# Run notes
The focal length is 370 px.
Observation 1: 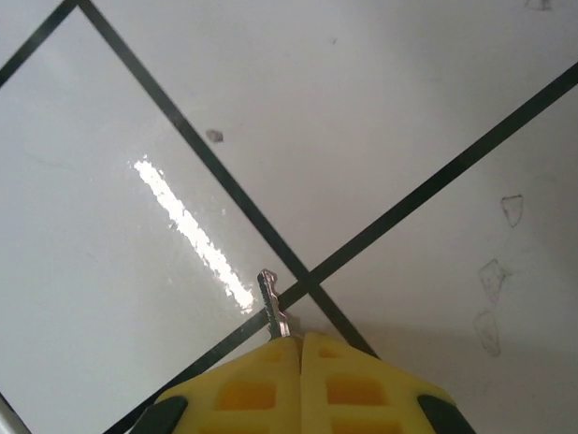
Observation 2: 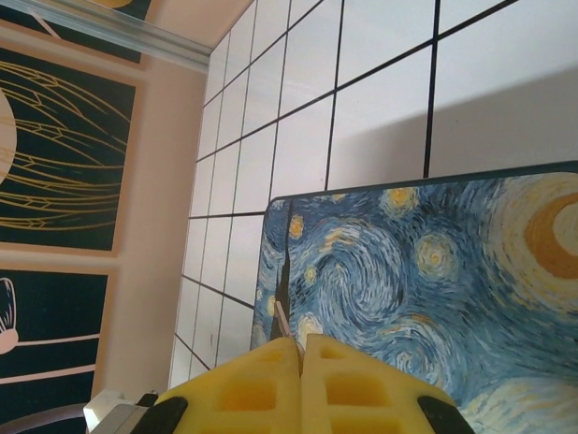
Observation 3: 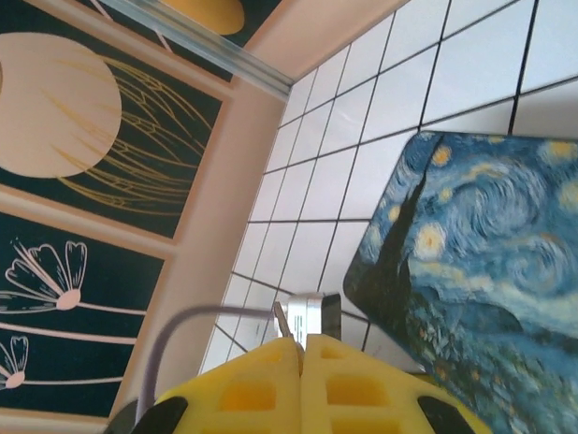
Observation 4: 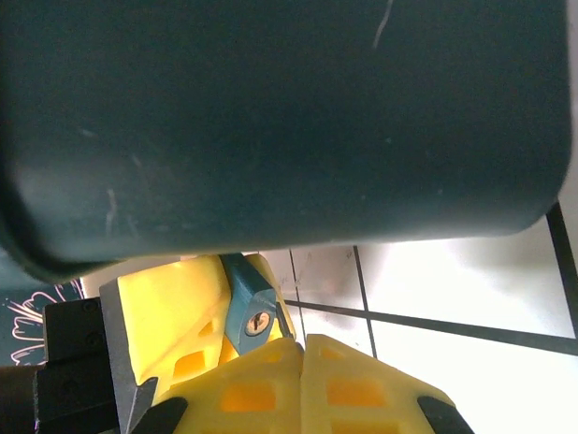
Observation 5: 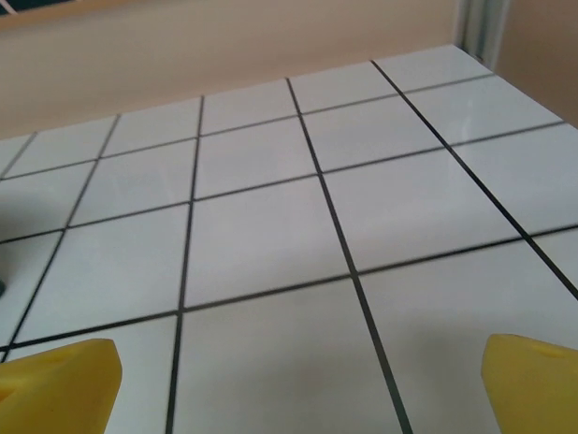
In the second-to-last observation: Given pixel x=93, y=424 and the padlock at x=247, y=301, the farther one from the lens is pixel x=93, y=424.
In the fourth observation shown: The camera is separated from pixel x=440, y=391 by 64mm.
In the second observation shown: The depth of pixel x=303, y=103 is 351mm.
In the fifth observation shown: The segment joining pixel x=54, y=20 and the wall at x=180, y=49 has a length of 131mm.
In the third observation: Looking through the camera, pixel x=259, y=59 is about 784mm away.
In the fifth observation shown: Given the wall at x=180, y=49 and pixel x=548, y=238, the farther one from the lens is the wall at x=180, y=49.
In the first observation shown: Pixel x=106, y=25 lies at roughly 99mm from the camera.
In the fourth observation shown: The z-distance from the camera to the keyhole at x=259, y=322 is 110mm.
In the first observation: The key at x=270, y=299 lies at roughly 97mm from the camera.
